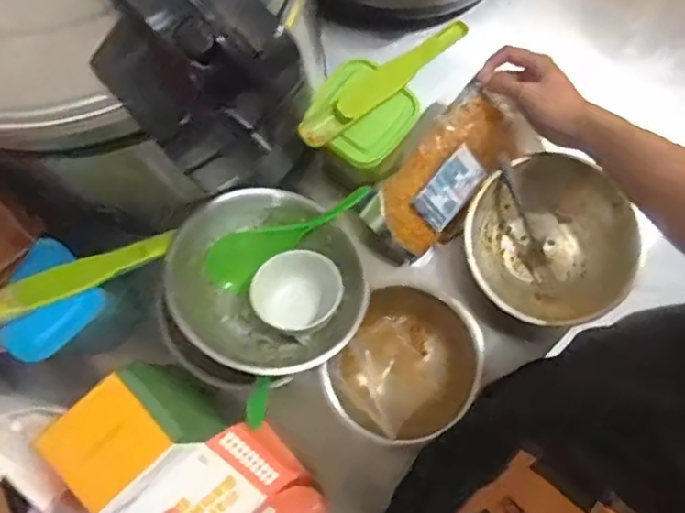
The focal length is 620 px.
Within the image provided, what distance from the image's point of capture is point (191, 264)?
654 mm

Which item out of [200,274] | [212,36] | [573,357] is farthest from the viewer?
[200,274]

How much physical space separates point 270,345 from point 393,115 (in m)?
0.267

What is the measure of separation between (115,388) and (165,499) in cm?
12.7

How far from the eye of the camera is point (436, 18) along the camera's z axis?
0.771 m

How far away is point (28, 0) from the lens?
0.435 m

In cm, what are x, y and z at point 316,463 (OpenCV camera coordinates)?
(-3.4, 28.2, 84.0)

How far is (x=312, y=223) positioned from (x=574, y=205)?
324 mm

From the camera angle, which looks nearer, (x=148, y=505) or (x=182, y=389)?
(x=148, y=505)

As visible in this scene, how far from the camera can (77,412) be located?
0.554 meters

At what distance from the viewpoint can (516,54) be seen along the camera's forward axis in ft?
2.106

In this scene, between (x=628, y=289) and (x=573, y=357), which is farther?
(x=628, y=289)

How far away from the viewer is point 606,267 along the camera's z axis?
71.8 centimetres

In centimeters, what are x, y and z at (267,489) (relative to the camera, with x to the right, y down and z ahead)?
(-7.8, 24.3, 64.7)

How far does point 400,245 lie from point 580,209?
0.742ft

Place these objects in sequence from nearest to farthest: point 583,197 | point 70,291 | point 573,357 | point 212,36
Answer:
1. point 212,36
2. point 573,357
3. point 70,291
4. point 583,197

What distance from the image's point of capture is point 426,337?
709 millimetres

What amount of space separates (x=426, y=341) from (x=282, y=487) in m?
0.224

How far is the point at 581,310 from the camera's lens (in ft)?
2.342

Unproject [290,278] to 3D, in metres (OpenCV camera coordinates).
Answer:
(-0.053, 0.023, 0.631)

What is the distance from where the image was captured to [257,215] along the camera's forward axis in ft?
2.130

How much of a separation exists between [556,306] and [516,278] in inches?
2.22

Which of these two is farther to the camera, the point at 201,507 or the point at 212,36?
the point at 201,507
